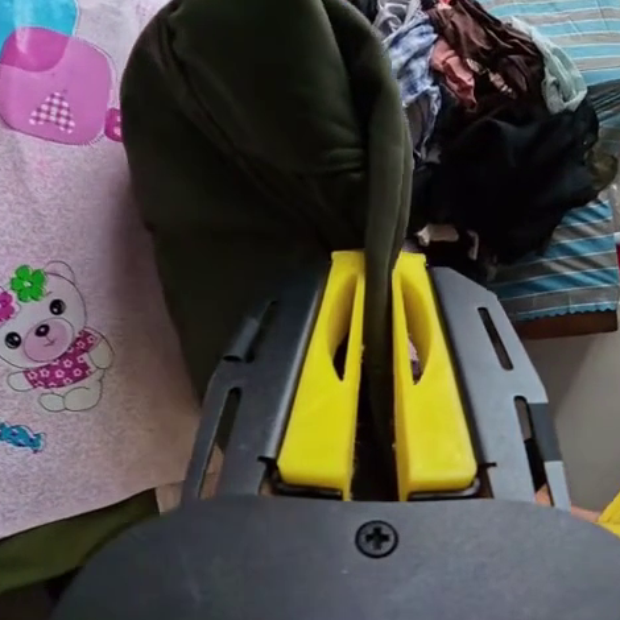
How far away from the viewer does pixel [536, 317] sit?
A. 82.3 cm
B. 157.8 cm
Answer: B.
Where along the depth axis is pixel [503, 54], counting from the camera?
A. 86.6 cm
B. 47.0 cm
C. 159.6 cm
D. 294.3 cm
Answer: A.
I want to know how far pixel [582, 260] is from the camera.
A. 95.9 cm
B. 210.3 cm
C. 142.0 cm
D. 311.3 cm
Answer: C.
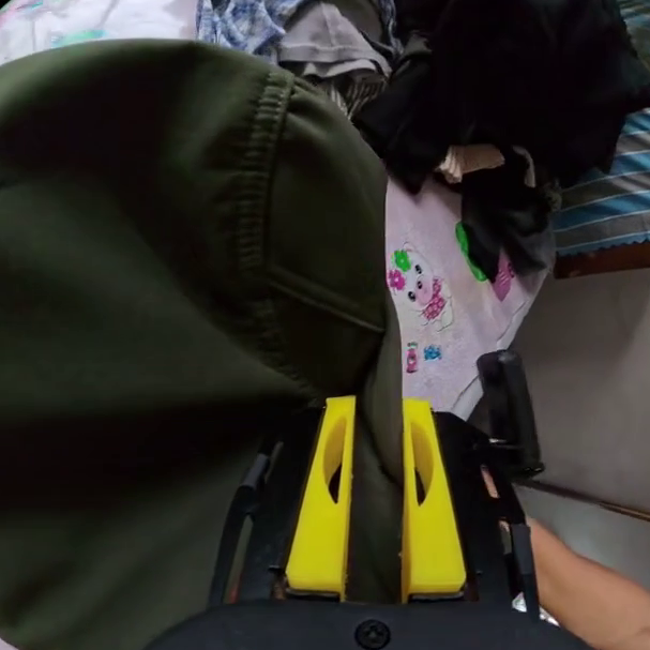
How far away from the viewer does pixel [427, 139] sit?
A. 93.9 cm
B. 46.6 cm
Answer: B.
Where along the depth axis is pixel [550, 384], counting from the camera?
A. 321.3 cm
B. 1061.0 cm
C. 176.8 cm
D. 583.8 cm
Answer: C.
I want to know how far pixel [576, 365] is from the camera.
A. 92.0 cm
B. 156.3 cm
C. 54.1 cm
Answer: B.
